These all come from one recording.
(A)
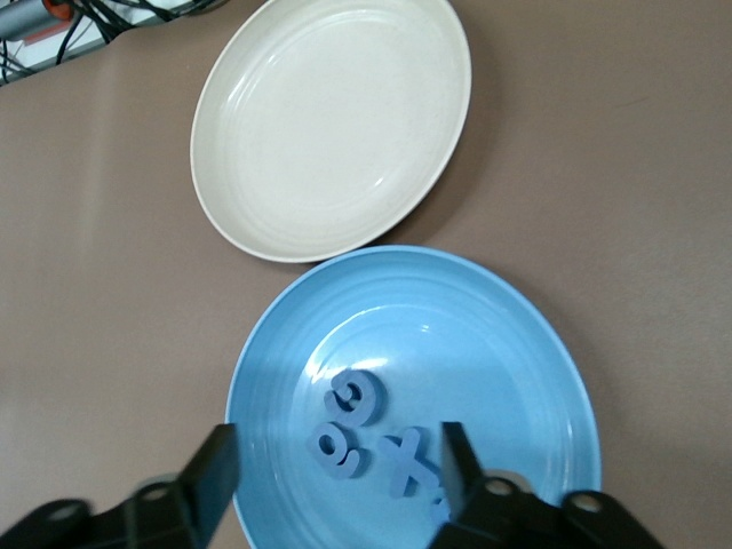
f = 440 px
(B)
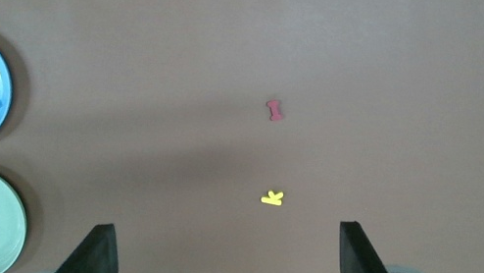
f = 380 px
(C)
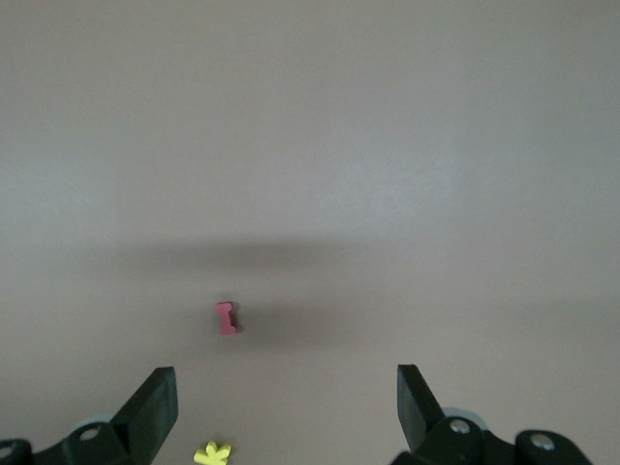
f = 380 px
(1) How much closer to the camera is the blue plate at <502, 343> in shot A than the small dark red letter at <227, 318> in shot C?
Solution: 147 millimetres
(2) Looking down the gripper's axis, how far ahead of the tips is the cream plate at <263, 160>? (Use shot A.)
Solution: 162 millimetres
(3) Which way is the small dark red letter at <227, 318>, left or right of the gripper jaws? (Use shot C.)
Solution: left
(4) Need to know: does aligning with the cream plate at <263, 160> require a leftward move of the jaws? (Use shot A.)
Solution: yes
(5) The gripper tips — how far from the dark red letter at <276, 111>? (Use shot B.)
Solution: 447 millimetres
